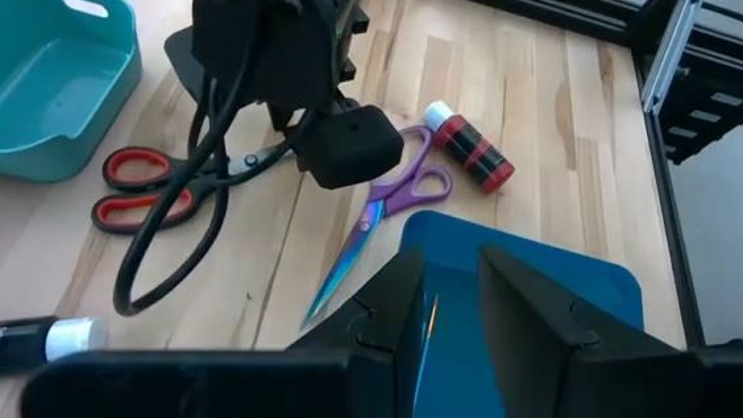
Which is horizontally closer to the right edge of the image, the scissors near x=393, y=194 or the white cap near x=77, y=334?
the scissors
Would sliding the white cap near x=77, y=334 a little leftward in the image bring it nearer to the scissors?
no
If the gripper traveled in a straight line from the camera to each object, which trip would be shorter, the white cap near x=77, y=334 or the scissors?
the white cap
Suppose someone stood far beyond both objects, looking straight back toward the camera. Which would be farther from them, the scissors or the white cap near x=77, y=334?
the white cap
